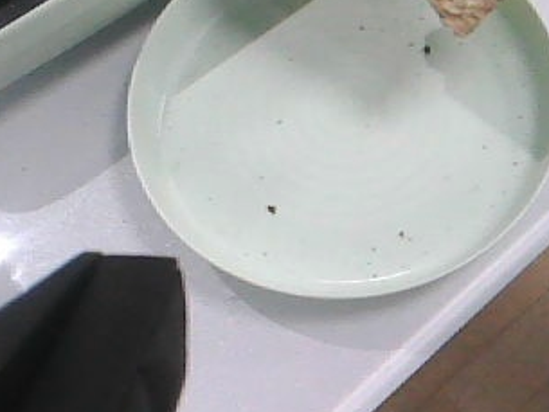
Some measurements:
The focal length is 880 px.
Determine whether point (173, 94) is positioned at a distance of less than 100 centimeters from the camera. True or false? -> true
